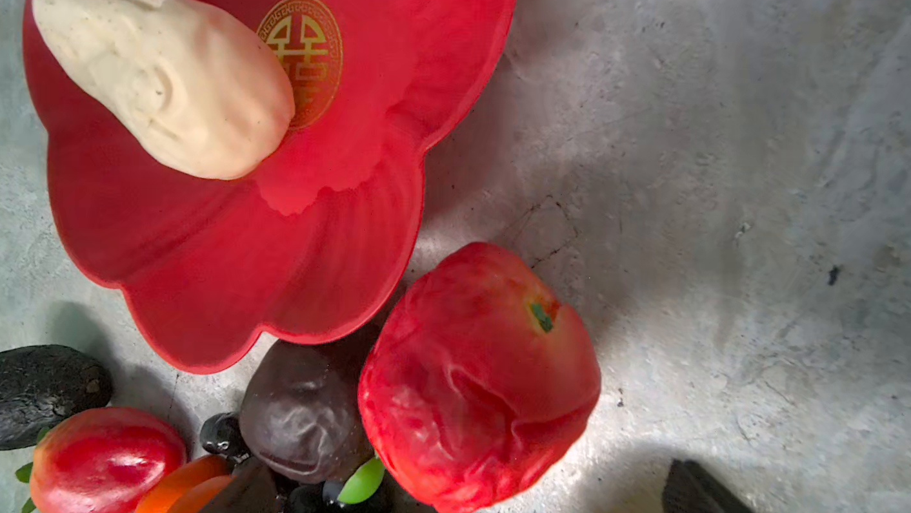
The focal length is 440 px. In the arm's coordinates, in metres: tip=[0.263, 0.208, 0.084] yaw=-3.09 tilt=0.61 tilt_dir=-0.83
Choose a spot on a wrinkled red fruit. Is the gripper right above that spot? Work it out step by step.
Wrinkled red fruit: pixel (474, 378)
Going straight down, the gripper lands at: (493, 448)
Error right in the image: about -0.003 m
Error up in the image: about 0.017 m
Image right, in the arm's axes = (cos(yaw), sin(yaw)) = (cos(-3.09), sin(-3.09)) = (-0.999, -0.052)
Image up, in the arm's axes = (-sin(yaw), cos(yaw)) = (0.052, -0.999)
Move = error right * image right + error up * image up = -0.003 * (-0.999, -0.052) + 0.017 * (0.052, -0.999) = (0.004, -0.017) m
Goal = tip + move = (0.263, 0.208) + (0.004, -0.017) = (0.267, 0.191) m
Distance to move = sqrt(0.004^2 + (-0.017)^2) = 0.017 m
Lined up (within 0.02 m)? 0.017 < 0.02, so yes
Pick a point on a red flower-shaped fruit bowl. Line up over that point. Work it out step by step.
Red flower-shaped fruit bowl: pixel (235, 260)
Going straight down, the gripper lands at: (493, 448)
Error right in the image: about -0.141 m
Error up in the image: about 0.040 m
Image right, in the arm's axes = (cos(yaw), sin(yaw)) = (cos(-3.09), sin(-3.09)) = (-0.999, -0.052)
Image up, in the arm's axes = (-sin(yaw), cos(yaw)) = (0.052, -0.999)
Move = error right * image right + error up * image up = -0.141 * (-0.999, -0.052) + 0.040 * (0.052, -0.999) = (0.143, -0.033) m
Goal = tip + move = (0.263, 0.208) + (0.143, -0.033) = (0.406, 0.175) m
Distance to move = sqrt(0.143^2 + (-0.033)^2) = 0.147 m
Lined up to begin with (within 0.02 m)? 0.147 >= 0.02, so no
